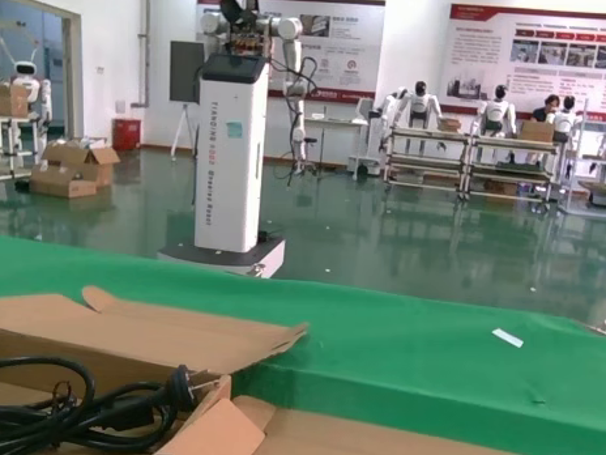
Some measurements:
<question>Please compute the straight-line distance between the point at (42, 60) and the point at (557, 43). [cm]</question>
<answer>about 589 cm</answer>
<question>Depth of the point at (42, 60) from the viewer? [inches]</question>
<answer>about 232 in</answer>
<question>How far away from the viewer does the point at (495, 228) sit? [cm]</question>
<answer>about 475 cm</answer>
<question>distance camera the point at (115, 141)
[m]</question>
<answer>about 6.82 m</answer>
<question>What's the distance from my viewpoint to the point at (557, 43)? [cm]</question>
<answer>about 596 cm</answer>
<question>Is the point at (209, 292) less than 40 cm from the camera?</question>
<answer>no</answer>
